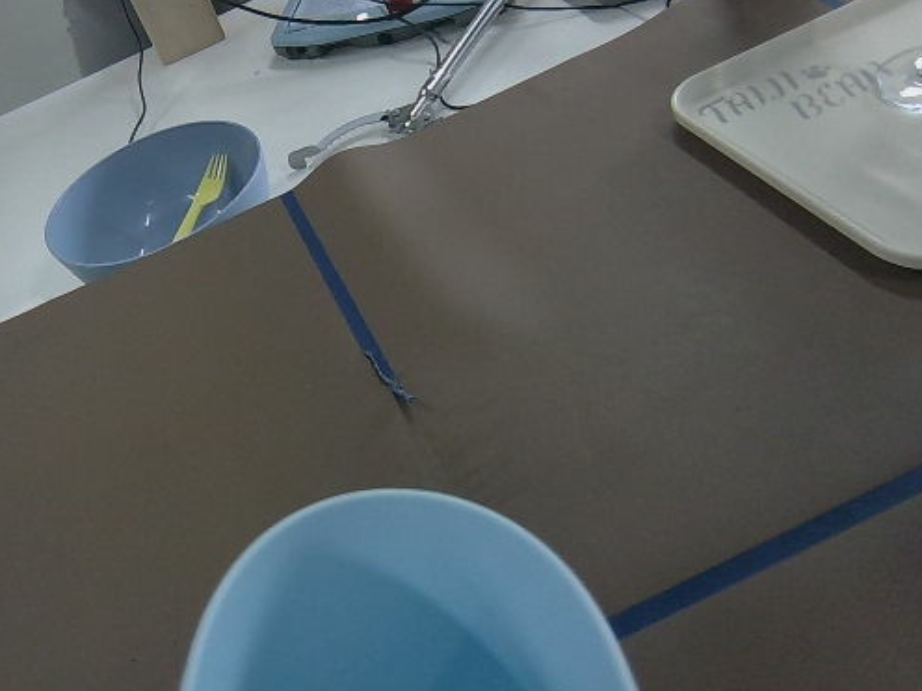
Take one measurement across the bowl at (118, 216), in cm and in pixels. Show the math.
Physical size: about 19.5 cm
Opposite edges: (47, 242), (260, 143)
Size in pixels = sqrt((260 - 47)^2 + (242 - 143)^2) = 235 px
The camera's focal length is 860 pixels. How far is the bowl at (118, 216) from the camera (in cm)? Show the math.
Depth = focal length * physical size / size in pixels = 860 * 19.5 / 235 = 71.4 cm
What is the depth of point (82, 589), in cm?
43.4
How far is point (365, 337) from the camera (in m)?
0.501
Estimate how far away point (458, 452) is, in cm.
42.1
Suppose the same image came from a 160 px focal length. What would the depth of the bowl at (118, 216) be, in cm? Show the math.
Depth = focal length * physical size / size in pixels = 160 * 19.5 / 235 = 13.3 cm
